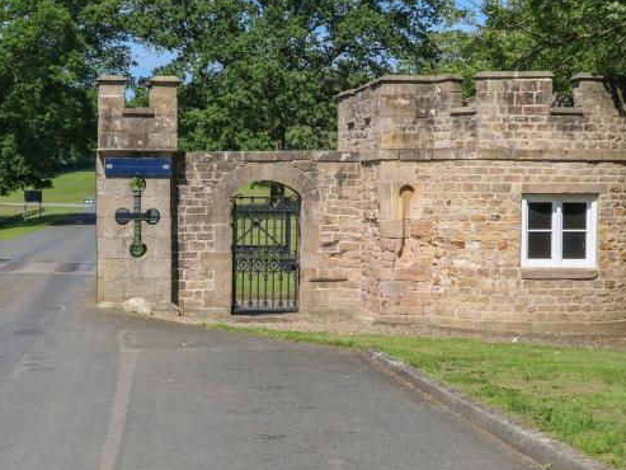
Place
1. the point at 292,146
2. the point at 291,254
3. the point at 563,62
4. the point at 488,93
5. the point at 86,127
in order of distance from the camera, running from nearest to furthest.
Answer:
the point at 488,93, the point at 291,254, the point at 563,62, the point at 292,146, the point at 86,127

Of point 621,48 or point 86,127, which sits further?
point 86,127

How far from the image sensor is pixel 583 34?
21584mm

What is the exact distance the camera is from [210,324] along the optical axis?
16.6m

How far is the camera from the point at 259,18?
39111 millimetres

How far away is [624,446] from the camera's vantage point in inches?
299

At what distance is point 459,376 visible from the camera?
11.1 metres

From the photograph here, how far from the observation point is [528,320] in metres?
17.8

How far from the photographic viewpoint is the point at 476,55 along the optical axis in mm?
28294

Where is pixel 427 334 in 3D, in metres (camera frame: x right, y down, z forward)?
(1.85, 1.62, 17.14)

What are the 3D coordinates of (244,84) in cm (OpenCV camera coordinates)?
(-248, -543, 3803)

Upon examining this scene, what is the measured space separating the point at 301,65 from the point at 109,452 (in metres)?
32.7

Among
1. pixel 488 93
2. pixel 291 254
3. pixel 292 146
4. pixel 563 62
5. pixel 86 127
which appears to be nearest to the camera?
pixel 488 93

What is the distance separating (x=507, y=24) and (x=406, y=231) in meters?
12.2

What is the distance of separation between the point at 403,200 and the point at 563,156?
9.03 feet

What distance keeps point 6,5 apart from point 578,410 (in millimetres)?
42023

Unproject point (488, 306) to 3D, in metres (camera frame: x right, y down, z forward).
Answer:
(2.93, 1.20, 17.73)

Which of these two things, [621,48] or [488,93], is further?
[621,48]

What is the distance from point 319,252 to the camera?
19.2 metres

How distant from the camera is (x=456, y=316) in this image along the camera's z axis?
17.9 m

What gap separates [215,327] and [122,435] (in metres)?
7.91

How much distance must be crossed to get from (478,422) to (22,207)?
67.2 meters

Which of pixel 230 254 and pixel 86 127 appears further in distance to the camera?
pixel 86 127
